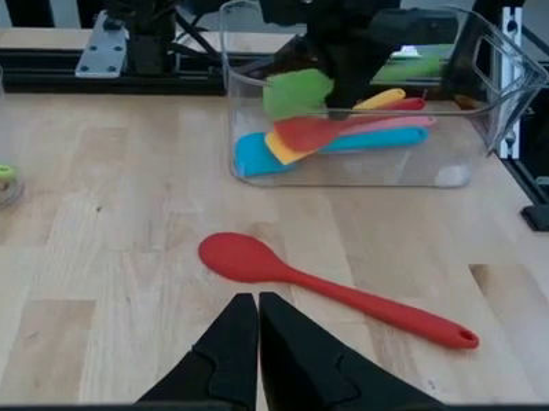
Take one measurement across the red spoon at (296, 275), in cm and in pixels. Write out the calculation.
Real size ≈ 19.3 cm
Edges: (199, 245), (467, 328)
Size in the image = √((467 - 199)² + (328 - 245)²) = 281 px
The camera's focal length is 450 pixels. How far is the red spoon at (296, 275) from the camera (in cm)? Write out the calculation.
Distance = focal length · real size / size in the image = 450 · 19.3 / 281 = 30.9 cm
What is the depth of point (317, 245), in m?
0.35
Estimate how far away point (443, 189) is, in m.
0.40
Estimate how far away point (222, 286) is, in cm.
32.1
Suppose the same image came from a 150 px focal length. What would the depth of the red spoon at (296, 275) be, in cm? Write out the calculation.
Distance = focal length · real size / size in the image = 150 · 19.3 / 281 = 10.3 cm
